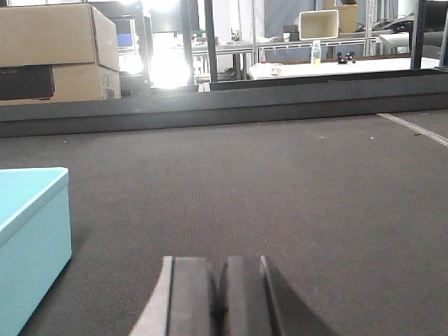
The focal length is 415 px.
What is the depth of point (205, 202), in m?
0.566
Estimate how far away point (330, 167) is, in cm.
67.6
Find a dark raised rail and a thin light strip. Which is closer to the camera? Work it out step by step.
Dark raised rail: pixel (216, 104), depth ≈ 96.9 cm
Thin light strip: pixel (435, 136), depth ≈ 79.7 cm
Compare the depths: 79.7 < 96.9
Answer: thin light strip
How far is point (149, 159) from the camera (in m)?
0.758
